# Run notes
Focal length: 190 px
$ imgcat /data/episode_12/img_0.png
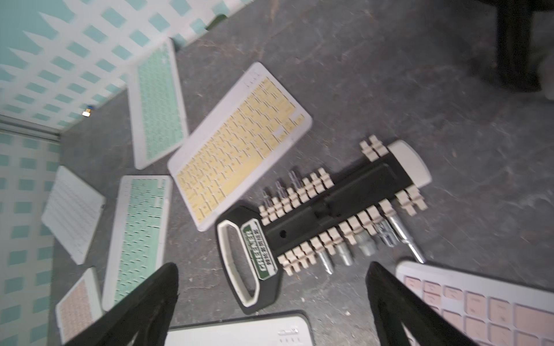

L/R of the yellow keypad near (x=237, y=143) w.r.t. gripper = Left
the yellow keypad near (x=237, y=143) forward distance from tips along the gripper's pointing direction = 9 inches
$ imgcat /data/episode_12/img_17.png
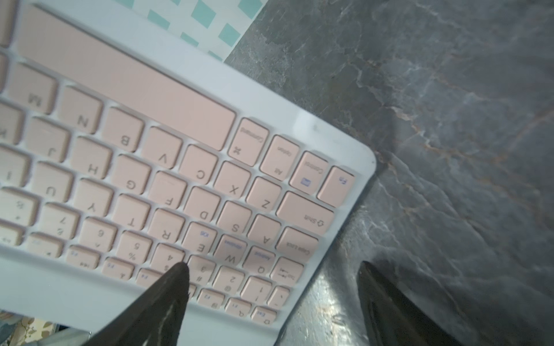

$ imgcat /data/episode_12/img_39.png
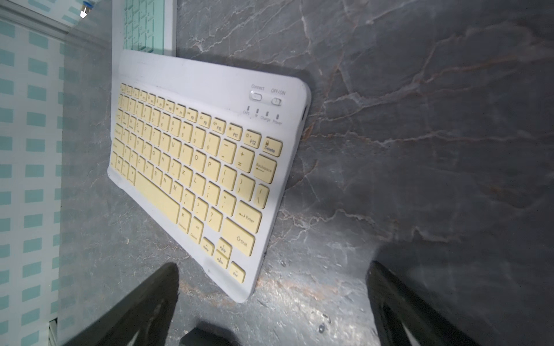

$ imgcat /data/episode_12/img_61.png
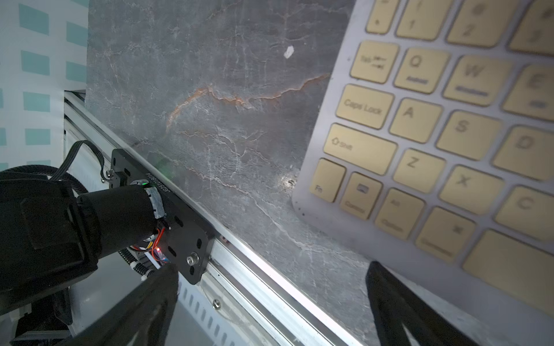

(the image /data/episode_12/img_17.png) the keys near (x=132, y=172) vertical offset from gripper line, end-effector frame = Up: 2 inches
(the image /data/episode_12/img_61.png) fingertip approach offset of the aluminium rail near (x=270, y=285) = 2 inches
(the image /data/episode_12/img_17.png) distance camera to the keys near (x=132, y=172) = 4 inches
